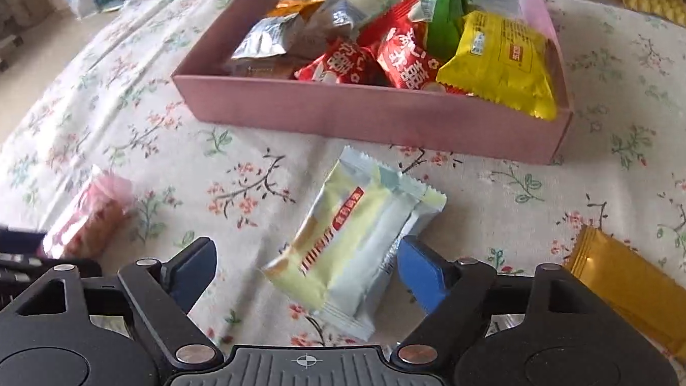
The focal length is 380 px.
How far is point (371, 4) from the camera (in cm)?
27.2
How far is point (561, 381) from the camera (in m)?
0.042
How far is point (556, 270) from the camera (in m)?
0.078
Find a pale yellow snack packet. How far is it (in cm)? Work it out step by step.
Location: (352, 248)
Endpoints: (310, 314), (394, 168)
Span in pixels = √((394 - 310)² + (314 - 168)²) = 168 px
Actual span ≈ 8.1 cm
Distance from the camera = focal length × actual span / span in pixels = 380 × 8.1 / 168 = 18.3 cm
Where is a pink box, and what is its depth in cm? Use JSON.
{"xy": [357, 119], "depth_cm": 21.7}
